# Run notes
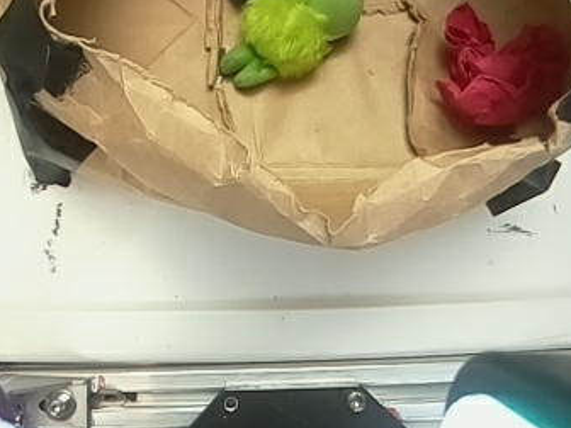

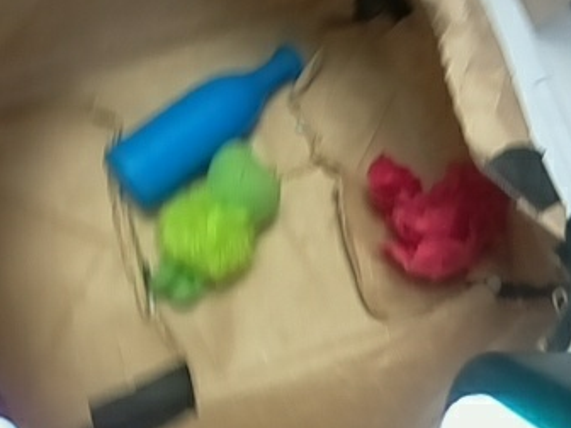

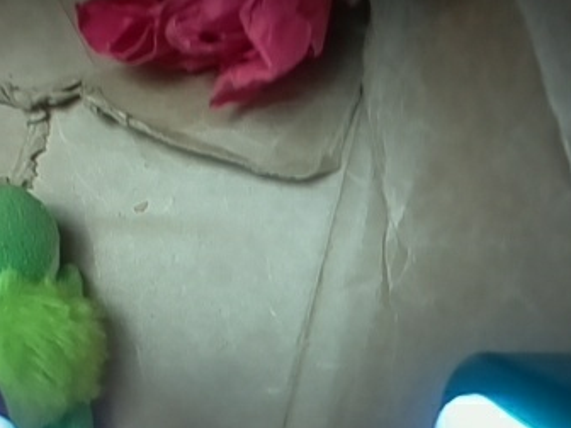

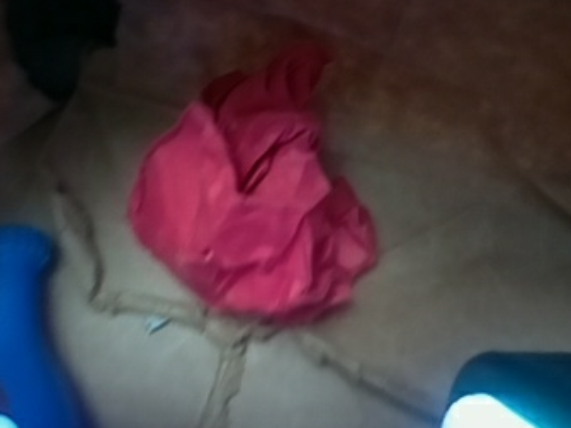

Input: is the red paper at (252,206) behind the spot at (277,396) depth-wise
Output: no
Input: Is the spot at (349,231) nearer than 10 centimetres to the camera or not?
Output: no
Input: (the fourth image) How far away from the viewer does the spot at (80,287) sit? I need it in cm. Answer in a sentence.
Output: The spot at (80,287) sits about 13.5 centimetres away.
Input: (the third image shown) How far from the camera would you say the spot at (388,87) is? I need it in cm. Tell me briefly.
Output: Roughly 15.1 centimetres from the viewpoint.
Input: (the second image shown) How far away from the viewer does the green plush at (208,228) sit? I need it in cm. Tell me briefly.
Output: 24.9 centimetres, roughly.
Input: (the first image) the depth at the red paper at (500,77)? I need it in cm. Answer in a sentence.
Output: The depth is 26.8 centimetres.
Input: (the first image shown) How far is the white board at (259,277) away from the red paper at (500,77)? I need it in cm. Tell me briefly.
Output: ~15.0 centimetres
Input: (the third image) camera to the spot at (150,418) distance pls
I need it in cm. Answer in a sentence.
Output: The camera is 14.0 centimetres from the spot at (150,418).
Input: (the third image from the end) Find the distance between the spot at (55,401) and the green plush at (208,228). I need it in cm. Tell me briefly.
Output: Roughly 10.7 centimetres.
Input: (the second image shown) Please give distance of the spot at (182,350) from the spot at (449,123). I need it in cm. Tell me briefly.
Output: Best guess: 17.5 centimetres.
